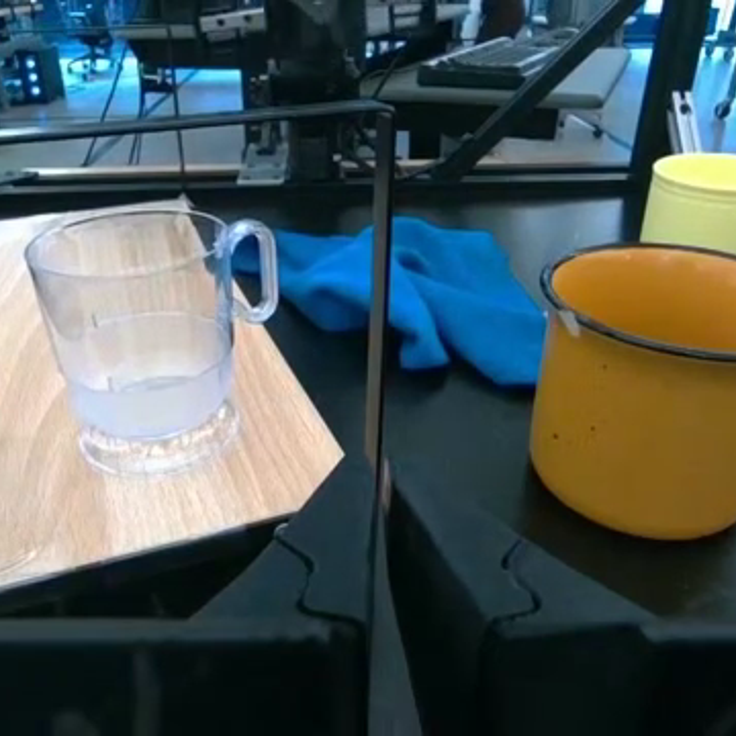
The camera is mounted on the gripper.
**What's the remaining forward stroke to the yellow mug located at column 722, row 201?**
About 13.0 in

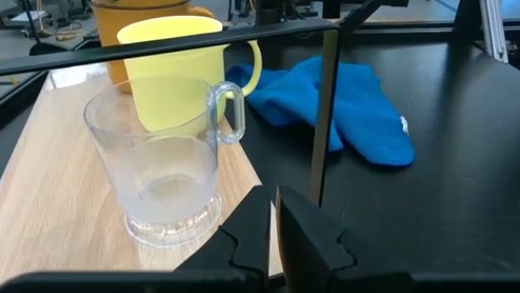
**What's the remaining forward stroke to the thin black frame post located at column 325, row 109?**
About 1.4 in

